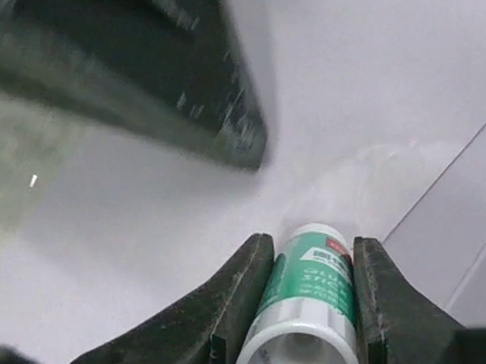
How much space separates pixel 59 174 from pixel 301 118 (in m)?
0.07

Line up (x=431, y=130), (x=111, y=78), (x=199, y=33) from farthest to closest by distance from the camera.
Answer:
(x=431, y=130)
(x=199, y=33)
(x=111, y=78)

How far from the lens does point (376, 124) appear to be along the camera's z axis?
16.4 centimetres

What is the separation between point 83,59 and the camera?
0.11m

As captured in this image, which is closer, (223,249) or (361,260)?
(361,260)

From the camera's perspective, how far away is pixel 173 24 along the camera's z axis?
132 mm

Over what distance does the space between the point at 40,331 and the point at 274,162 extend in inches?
3.07

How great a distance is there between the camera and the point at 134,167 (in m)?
0.17

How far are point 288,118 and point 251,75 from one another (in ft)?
0.06

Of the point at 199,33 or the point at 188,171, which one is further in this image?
the point at 188,171

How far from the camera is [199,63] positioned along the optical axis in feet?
0.46

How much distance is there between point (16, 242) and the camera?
0.564 ft

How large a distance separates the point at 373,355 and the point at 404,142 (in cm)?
9.6

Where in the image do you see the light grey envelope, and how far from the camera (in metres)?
(407, 83), 0.164 metres

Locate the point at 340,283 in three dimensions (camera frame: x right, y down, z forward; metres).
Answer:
(0.019, 0.020, 0.116)

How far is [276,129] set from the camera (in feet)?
0.55

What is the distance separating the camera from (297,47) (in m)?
0.17

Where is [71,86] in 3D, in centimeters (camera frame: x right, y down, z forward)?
(-3.2, -1.8, 11.8)
